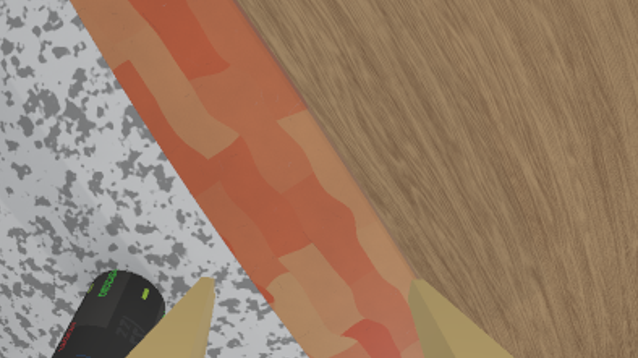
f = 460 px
Q: Find the depth of the can at (88, 357). Use a full sentence.
A: The camera depth at the can at (88, 357) is 19.3 cm.
Q: How far does pixel (143, 57) lie from the point of view of this shot? Use a full sentence.
A: As far as I can tell, pixel (143, 57) is 22.1 cm from the camera.
Q: Camera distance of pixel (217, 337)? Use a full sentence.
A: The z-distance from the camera to pixel (217, 337) is 29.7 cm.
Q: Give me the range from the camera to pixel (279, 172). Use a full sentence.
A: The distance from the camera to pixel (279, 172) comes out to 25.4 cm.
Q: Find the difference in distance from the camera, pixel (540, 161) versus pixel (185, 268). Use a full sentence.
A: The extra depth of pixel (540, 161) over pixel (185, 268) is 103.0 cm.
